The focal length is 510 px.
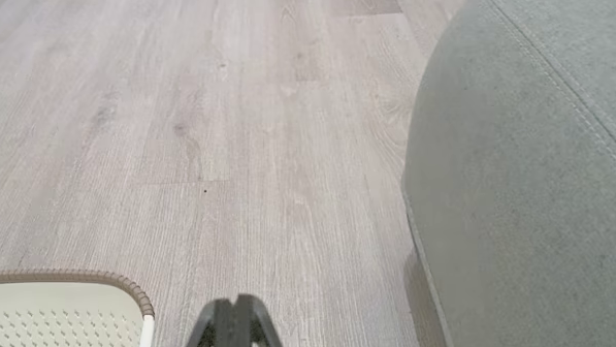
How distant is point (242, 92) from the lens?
107.0cm

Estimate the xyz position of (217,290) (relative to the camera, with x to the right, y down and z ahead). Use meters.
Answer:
(-0.118, 0.155, 0.657)

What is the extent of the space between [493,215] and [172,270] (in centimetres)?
44.6

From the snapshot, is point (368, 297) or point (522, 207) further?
point (368, 297)

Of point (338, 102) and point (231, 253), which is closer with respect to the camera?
point (231, 253)

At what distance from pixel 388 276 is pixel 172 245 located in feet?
0.995

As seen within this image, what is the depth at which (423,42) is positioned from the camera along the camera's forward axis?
1.218 metres

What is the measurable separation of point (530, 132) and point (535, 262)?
0.085 m

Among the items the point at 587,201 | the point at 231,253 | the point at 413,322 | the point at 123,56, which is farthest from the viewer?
the point at 123,56

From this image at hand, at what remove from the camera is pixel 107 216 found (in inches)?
30.34

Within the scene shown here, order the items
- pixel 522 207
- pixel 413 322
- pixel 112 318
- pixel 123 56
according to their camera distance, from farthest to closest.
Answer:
pixel 123 56, pixel 413 322, pixel 112 318, pixel 522 207

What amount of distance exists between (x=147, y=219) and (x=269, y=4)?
851 mm

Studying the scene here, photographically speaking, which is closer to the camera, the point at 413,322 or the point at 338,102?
the point at 413,322

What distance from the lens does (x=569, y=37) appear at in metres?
0.387

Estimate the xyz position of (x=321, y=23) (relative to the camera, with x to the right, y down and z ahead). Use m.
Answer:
(0.028, -0.360, 1.314)

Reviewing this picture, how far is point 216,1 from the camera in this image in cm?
145.7

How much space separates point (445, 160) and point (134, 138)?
2.086 ft

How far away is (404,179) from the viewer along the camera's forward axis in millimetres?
622

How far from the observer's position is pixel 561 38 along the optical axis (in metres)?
0.389

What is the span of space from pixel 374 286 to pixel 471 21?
0.334 meters

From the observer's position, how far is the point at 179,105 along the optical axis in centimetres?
102.7

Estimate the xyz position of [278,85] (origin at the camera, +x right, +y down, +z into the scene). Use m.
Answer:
(-0.064, -0.179, 1.087)

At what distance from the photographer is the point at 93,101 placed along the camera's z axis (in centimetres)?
104.5
